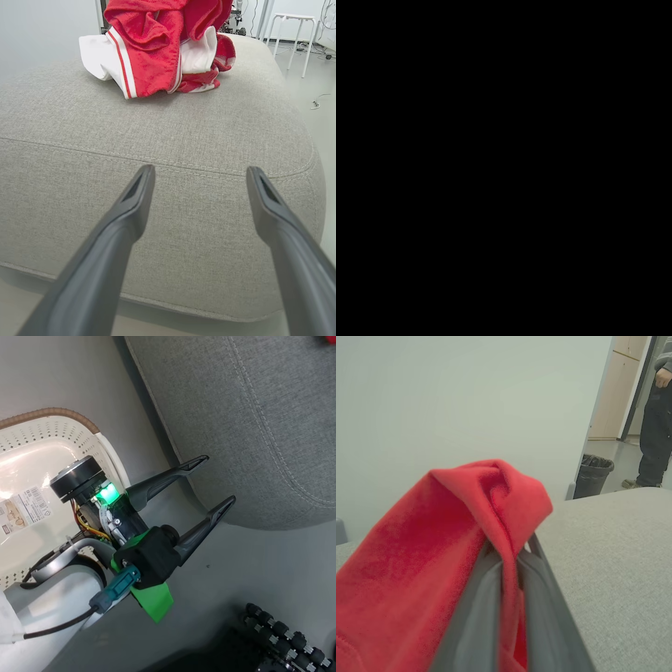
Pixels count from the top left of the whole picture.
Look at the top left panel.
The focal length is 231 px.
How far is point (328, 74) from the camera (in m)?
1.899
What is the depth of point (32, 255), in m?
0.293
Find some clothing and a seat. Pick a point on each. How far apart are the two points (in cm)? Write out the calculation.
Clothing: at (161, 51), depth ≈ 27.0 cm
Seat: at (105, 140), depth ≈ 24.0 cm
Gap across the image ≈ 12.1 cm
Depth gap = 27.0 - 24.0 = 3.0 cm
Total distance = sqrt(gap across the image^2 + depth gap^2) = sqrt(12.1^2 + 3.0^2) = 12.5 cm
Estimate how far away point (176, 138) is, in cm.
24.0
